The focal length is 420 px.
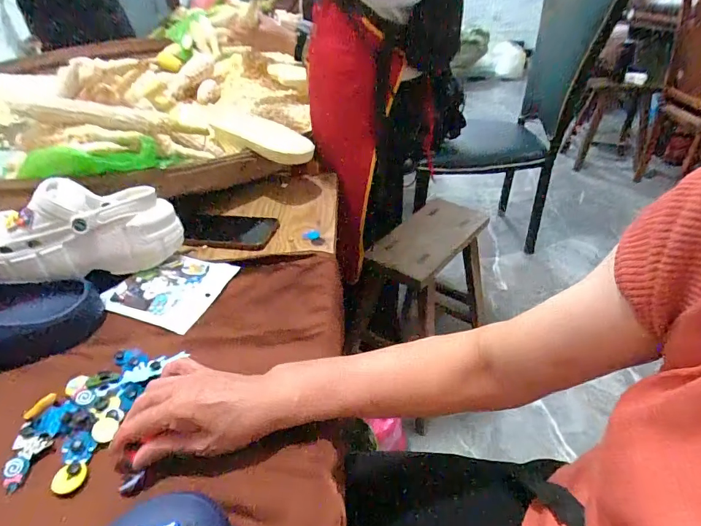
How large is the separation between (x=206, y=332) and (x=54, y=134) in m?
0.379

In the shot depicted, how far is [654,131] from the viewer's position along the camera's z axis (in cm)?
231.8

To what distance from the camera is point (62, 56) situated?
4.736ft

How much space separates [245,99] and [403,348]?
85.1 cm

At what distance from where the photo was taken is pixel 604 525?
25.1cm

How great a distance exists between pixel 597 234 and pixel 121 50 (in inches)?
83.41

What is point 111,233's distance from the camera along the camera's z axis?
51.3cm

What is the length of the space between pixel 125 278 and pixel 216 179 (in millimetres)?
227

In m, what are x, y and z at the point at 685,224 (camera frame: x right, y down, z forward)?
(0.182, -0.021, 0.218)

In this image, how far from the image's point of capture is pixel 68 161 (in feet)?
1.825

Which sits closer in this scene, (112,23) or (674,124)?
(112,23)

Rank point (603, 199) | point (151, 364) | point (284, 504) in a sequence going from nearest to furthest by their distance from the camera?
point (284, 504) → point (151, 364) → point (603, 199)

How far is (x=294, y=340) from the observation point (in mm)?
459

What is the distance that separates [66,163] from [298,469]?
0.497 m

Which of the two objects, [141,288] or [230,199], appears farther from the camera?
[230,199]

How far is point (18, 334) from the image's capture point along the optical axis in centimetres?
44.7

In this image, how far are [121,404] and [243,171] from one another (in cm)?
42.6

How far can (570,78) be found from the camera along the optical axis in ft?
5.700

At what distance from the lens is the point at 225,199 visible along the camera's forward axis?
2.286 feet

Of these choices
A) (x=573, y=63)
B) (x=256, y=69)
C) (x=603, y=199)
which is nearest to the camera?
(x=256, y=69)

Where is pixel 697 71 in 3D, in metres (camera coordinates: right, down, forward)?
(1.728, -0.953, 2.008)

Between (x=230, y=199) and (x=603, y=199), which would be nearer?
(x=230, y=199)

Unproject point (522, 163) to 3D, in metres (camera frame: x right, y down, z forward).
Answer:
(0.628, -0.363, 1.496)
